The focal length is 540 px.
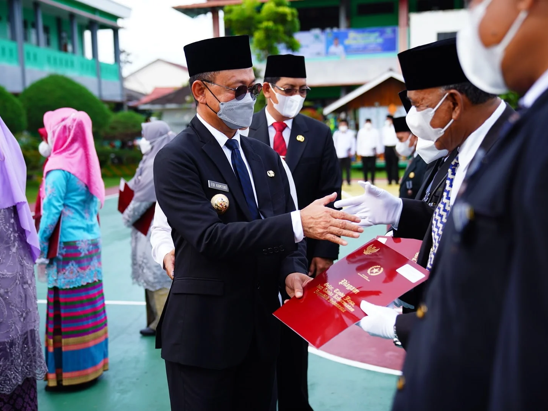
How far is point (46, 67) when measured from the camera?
77.3 feet

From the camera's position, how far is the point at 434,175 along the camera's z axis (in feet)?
7.13

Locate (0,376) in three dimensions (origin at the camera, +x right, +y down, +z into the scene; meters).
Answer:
(-1.48, 0.93, 2.88)

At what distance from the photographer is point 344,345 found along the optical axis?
171 inches

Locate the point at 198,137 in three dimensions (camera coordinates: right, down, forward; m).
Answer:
(-0.30, -0.27, 2.11)

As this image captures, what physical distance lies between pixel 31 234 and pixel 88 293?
916mm

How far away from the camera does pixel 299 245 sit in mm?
2420

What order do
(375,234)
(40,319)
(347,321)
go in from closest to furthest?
(347,321), (40,319), (375,234)

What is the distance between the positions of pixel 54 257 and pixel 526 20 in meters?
3.48

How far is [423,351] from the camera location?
0.93 meters

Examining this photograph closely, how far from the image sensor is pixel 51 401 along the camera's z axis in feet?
11.8

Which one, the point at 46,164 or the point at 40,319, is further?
the point at 40,319

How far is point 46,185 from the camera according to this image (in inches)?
143

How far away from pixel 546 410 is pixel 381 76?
19.3 m

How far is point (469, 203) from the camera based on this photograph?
87 centimetres

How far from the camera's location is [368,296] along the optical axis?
1.71 m

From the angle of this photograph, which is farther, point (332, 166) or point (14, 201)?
point (332, 166)

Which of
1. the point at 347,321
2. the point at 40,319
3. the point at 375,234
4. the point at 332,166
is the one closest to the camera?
the point at 347,321

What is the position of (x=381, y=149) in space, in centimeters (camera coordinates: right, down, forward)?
(342, -177, 1722)

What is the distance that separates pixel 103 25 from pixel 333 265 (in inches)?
1194

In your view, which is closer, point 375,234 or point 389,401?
point 389,401

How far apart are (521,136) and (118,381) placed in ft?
12.0

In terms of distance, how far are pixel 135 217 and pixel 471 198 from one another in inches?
161
